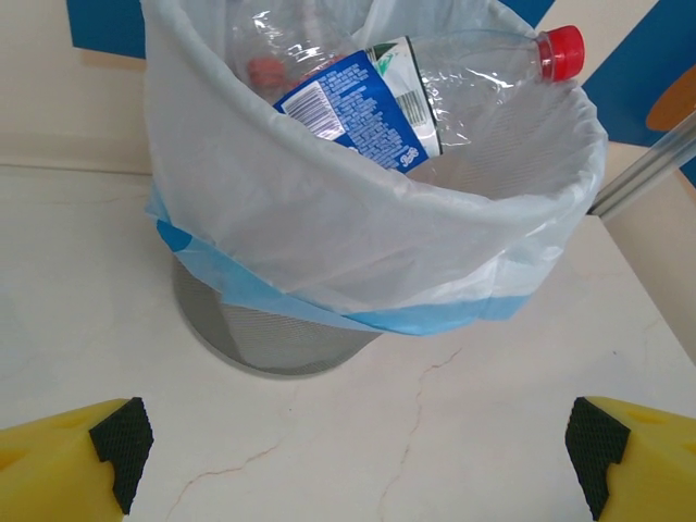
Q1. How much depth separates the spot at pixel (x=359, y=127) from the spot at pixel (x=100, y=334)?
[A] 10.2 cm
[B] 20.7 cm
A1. A

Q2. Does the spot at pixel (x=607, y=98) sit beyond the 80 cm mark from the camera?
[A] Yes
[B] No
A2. B

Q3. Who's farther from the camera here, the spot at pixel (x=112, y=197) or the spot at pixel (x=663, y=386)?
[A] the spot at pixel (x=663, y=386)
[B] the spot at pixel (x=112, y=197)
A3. A

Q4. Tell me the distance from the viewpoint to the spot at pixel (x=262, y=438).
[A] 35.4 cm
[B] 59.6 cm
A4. A

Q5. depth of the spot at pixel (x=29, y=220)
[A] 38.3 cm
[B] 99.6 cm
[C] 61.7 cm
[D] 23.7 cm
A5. A

